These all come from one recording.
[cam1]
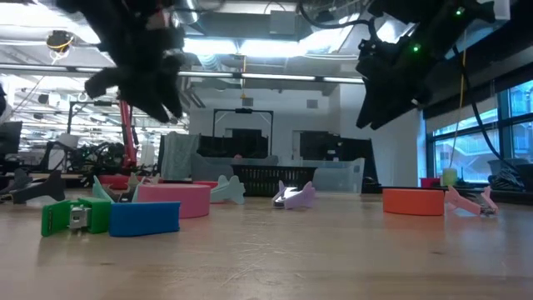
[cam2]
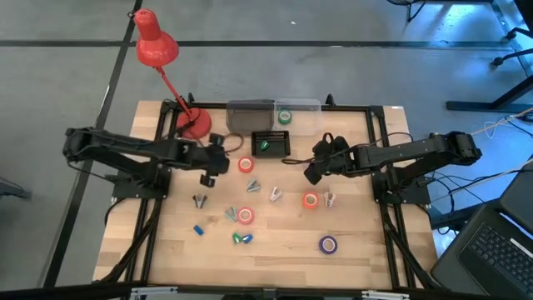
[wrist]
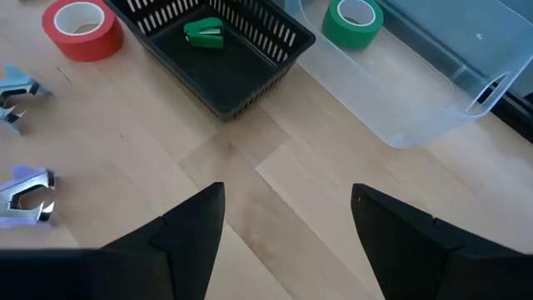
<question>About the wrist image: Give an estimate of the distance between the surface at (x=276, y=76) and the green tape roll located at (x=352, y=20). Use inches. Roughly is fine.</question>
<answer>6 inches.</answer>
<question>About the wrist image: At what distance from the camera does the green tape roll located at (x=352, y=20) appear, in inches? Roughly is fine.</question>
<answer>12 inches.</answer>
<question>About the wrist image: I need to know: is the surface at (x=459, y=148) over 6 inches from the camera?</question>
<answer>Yes.</answer>
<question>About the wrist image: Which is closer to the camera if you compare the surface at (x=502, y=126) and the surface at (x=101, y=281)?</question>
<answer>The surface at (x=101, y=281).</answer>
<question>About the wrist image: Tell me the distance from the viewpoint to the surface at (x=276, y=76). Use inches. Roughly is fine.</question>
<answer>9 inches.</answer>
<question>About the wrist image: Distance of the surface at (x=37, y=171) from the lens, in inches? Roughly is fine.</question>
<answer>8 inches.</answer>
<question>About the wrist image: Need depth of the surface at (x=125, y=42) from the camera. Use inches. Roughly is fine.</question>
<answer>11 inches.</answer>
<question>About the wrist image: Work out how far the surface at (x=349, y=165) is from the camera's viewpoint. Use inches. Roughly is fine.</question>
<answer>10 inches.</answer>
